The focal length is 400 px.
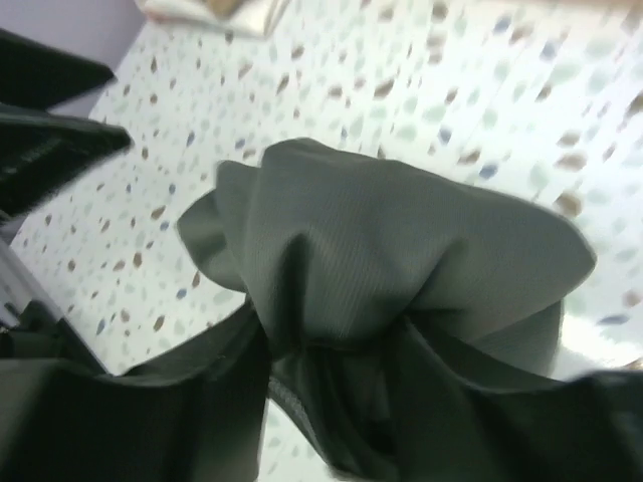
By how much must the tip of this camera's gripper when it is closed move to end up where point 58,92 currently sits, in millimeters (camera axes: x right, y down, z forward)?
(-194, -130, 133)

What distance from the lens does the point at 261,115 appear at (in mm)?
490

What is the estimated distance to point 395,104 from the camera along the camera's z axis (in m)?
0.41

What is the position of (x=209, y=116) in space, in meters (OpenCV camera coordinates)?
(-0.162, -0.176, 0.531)

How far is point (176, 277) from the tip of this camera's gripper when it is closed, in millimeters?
381

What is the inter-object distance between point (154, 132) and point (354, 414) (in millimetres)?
561

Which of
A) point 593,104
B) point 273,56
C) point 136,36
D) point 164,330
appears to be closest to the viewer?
point 593,104

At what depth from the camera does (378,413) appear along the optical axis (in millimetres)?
135

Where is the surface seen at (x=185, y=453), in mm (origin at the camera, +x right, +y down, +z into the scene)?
(-23, 33, 62)

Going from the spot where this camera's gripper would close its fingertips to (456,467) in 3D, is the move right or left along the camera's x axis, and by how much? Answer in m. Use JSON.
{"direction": "right", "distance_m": 0.023}

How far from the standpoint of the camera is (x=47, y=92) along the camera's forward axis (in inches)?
10.98

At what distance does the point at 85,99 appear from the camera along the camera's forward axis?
65.7 centimetres

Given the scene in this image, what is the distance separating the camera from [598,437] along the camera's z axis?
0.112ft

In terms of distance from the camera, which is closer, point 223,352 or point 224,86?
point 223,352

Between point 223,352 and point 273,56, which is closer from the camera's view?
point 223,352

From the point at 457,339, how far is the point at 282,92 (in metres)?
0.45

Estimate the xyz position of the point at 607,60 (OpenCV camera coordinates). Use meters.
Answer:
(0.238, -0.160, 0.335)

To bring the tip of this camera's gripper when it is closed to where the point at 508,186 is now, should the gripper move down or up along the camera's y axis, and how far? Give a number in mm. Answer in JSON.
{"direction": "up", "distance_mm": 71}

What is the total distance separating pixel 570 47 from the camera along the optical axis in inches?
13.82

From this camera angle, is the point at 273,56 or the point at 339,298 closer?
the point at 339,298

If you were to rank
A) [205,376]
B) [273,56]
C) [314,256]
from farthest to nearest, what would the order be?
[273,56] > [314,256] > [205,376]

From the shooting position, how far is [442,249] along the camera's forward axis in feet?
0.39

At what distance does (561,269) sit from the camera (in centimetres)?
14.4

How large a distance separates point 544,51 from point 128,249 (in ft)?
1.75

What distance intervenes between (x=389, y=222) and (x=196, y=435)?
80 millimetres

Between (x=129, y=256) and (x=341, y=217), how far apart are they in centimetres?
49.6

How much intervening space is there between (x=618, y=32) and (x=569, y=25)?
0.04 m
